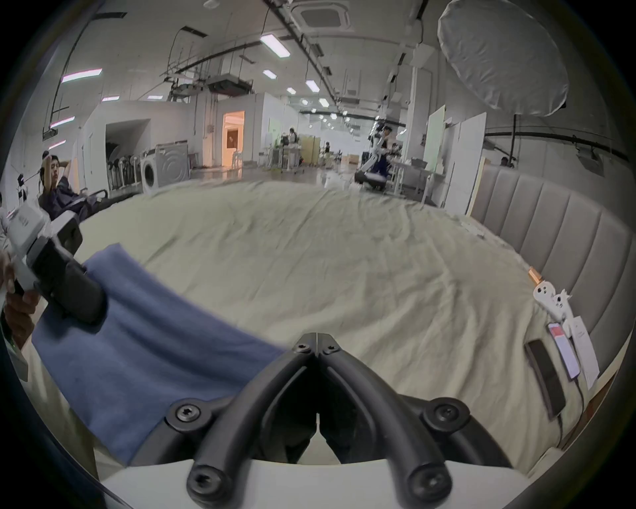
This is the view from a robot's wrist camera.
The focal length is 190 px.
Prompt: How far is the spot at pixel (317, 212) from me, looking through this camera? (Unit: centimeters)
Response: roughly 56.2 cm

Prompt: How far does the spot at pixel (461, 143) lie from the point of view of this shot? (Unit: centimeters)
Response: roughly 215.5 cm

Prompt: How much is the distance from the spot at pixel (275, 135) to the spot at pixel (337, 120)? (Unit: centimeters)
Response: roughly 249.1 cm

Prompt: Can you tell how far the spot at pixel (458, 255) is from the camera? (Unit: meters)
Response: roughly 0.412 m

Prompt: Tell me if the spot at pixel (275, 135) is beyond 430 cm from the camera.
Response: yes

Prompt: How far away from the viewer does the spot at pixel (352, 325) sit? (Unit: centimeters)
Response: roughly 21.7 cm

